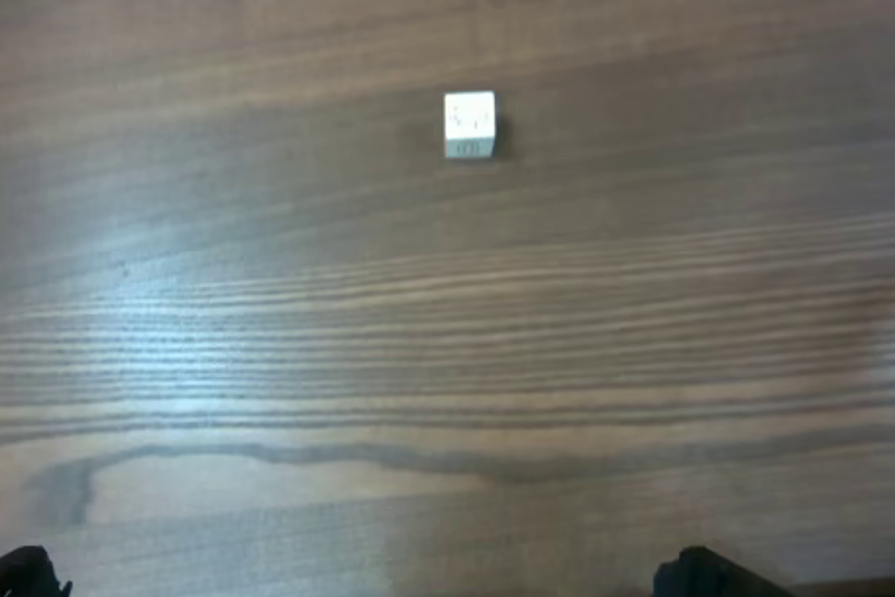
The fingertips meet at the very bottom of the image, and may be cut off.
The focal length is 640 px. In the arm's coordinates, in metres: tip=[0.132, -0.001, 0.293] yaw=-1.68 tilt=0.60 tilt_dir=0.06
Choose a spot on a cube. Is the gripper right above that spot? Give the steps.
Cube: pixel (468, 107)
Going straight down, the gripper lands at: (425, 476)
Error right in the picture ~ 0.028 m
Error up in the picture ~ 0.219 m
Picture right, in the arm's axes = (cos(yaw), sin(yaw)) = (cos(-1.68), sin(-1.68)) = (-0.109, -0.994)
Picture up, in the arm's axes = (-sin(yaw), cos(yaw)) = (0.994, -0.109)
Move = error right * picture right + error up * picture up = 0.028 * (-0.109, -0.994) + 0.219 * (0.994, -0.109) = (0.215, -0.052) m
Goal = tip + move = (0.132, -0.001) + (0.215, -0.052) = (0.347, -0.053) m
Distance to move = sqrt(0.215**2 + (-0.052)**2) = 0.221 m
Lined up (within 0.02 m)? 0.221 >= 0.02, so no
